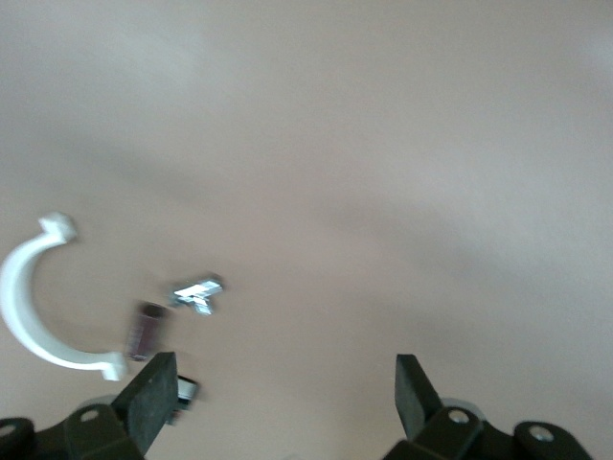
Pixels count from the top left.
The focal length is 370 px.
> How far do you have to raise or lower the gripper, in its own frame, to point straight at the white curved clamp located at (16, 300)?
Move the gripper 3.4cm down.
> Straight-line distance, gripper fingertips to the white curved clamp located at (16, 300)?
About 40.2cm straight-line.
